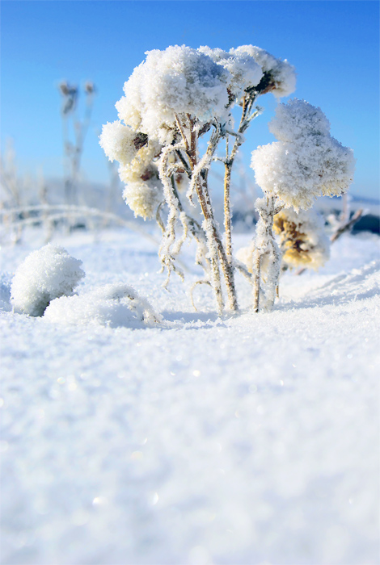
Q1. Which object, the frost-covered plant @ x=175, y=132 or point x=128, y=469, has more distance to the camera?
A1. the frost-covered plant @ x=175, y=132

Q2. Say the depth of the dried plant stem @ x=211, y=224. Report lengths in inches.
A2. 11 in

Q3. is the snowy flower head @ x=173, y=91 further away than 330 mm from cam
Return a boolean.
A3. false

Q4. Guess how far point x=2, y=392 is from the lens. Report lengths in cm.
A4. 17 cm

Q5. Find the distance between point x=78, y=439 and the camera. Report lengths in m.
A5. 0.16 m

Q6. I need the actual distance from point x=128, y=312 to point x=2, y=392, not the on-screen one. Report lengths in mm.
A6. 96 mm

